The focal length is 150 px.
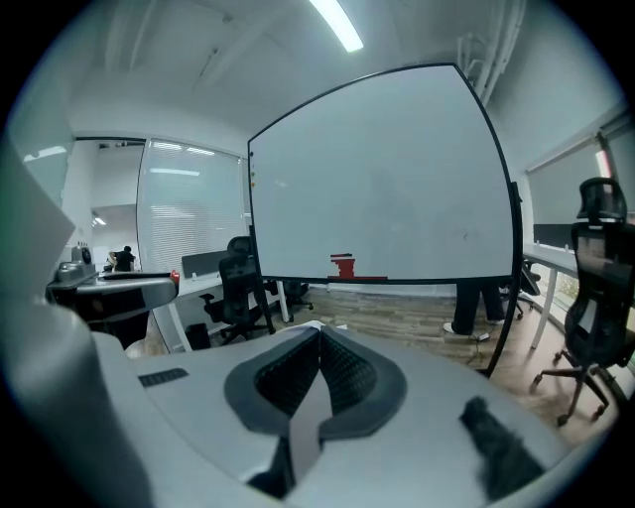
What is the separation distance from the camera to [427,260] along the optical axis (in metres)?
0.45

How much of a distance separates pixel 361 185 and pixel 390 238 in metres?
0.23

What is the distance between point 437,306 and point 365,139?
7.161ft

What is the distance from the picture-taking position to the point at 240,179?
1978mm

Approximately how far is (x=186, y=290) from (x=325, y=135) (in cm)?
147.7

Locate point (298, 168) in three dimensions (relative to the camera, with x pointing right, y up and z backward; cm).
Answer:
(-10.3, 40.2, -64.7)

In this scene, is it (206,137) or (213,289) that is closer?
(213,289)

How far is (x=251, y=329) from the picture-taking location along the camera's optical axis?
5.015 feet

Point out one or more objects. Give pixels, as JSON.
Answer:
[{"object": "sheet", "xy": [306, 426]}]

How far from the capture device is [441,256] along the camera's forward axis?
421 millimetres

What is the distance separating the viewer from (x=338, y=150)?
0.54 metres

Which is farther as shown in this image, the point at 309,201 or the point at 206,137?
the point at 206,137

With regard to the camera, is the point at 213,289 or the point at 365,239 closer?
the point at 365,239

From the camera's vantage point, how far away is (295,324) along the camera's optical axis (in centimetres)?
178.8

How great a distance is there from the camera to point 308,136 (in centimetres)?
59.8

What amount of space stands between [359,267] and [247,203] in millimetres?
2135

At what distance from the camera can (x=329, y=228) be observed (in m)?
0.61

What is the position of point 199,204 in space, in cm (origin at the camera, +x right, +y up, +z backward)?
(-146.8, 59.5, -149.9)
